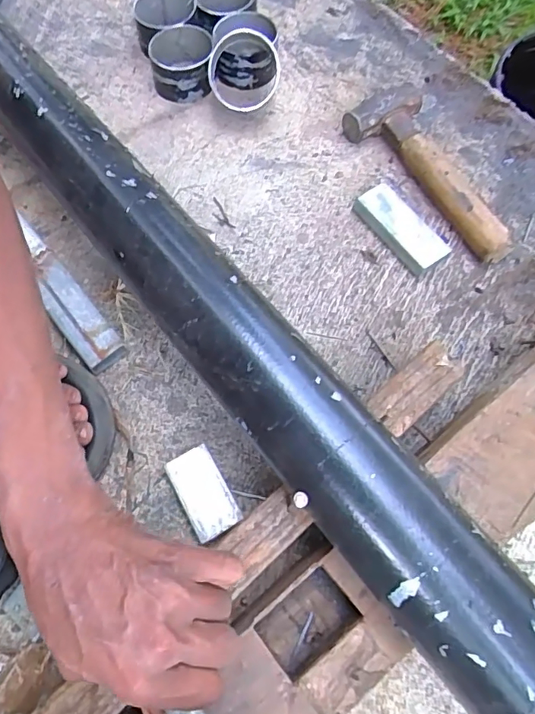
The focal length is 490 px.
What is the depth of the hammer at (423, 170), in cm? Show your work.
Edge pixels: (354, 106), (510, 249)
Actual size parallel to the image plane ≈ 21.4 cm
Size in pixels = √((510 − 354)² + (249 − 106)²) = 212 px
Distance from the camera = focal length × actual size ÷ size in pixels = 490 × 21.4 ÷ 212 = 49.5 cm
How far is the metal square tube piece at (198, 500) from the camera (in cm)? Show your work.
Edge pixels: (181, 454), (223, 533)
Actual size parallel to the image plane ≈ 7.2 cm
Size in pixels = √((223 − 181)² + (533 − 454)²) = 89 px
Distance from the camera = focal length × actual size ÷ size in pixels = 490 × 7.2 ÷ 89 = 39.6 cm
